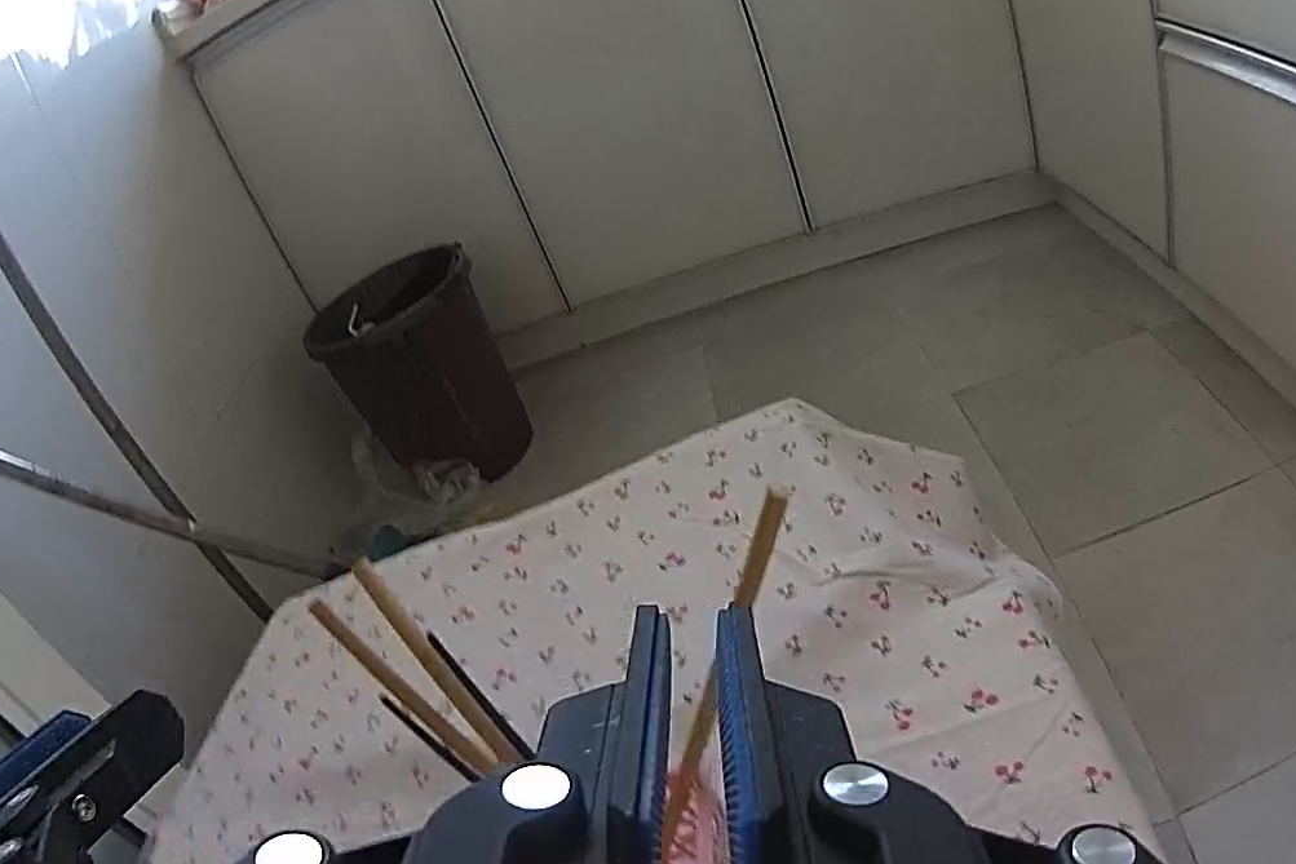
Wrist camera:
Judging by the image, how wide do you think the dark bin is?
Around 21.4 cm, I'd say.
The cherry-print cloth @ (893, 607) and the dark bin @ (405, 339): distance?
Estimated: 73.5 cm.
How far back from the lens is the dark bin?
Roughly 95.0 cm from the viewpoint.
